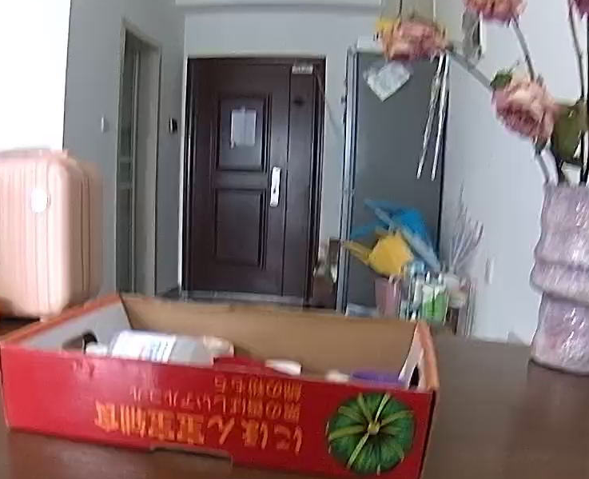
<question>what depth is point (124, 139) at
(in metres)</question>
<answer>3.961 metres</answer>
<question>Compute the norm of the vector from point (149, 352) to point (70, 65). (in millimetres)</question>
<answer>2876 millimetres</answer>
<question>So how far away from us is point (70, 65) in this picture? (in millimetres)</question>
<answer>2922 millimetres</answer>
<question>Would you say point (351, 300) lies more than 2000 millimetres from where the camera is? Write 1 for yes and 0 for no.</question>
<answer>1</answer>
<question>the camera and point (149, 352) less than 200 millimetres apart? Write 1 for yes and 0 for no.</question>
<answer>0</answer>
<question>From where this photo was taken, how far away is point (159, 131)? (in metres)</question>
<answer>4.473 metres</answer>
